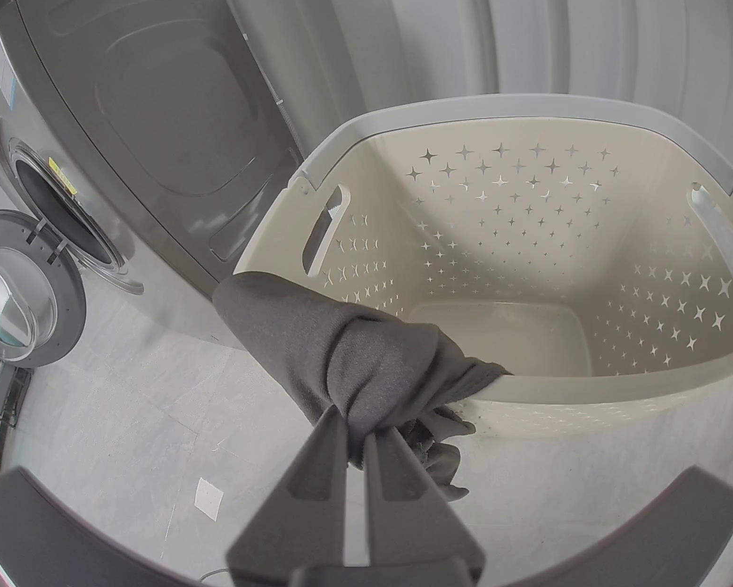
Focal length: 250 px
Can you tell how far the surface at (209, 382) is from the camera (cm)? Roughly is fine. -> Estimated at 52 cm.
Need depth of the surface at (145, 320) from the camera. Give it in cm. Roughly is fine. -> 76 cm.
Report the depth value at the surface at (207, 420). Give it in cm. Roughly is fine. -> I'd say 46 cm.
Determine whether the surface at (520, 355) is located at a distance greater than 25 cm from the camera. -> yes
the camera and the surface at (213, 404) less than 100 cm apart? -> yes
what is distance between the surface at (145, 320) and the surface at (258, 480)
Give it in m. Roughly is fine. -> Looks like 0.83 m.
